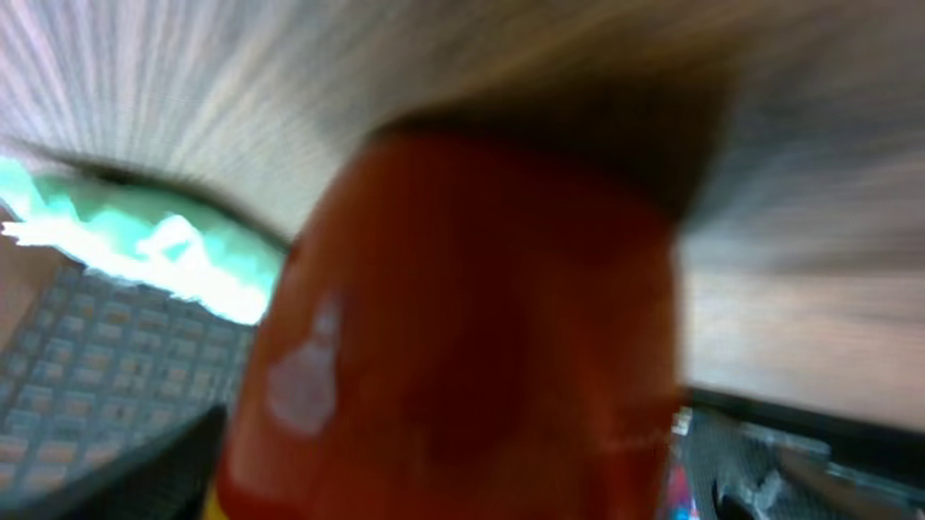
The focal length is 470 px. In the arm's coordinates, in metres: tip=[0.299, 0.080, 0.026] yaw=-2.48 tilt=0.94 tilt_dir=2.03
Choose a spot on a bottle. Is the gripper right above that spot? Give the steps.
Bottle: pixel (463, 332)
Where the gripper would land: (507, 242)
Gap right in the picture ≈ -0.003 m
Gap up in the picture ≈ 0.044 m (measured parallel to the ground, though from here the point appears below the landing spot)
Picture right, in the arm's axes = (cos(yaw), sin(yaw)) = (cos(-2.48), sin(-2.48)) = (-0.789, -0.614)
Picture up, in the arm's axes = (-sin(yaw), cos(yaw)) = (0.614, -0.789)
Move = gap right · picture right + gap up · picture up = -0.003 · (-0.789, -0.614) + 0.044 · (0.614, -0.789) = (0.029, -0.033) m
Goal = tip + move = (0.299, 0.080) + (0.029, -0.033) = (0.328, 0.047) m
Distance to move = √(0.029² + (-0.033)²) = 0.044 m
Lined up (within 0.02 m)? 0.044 ≥ 0.02, so no
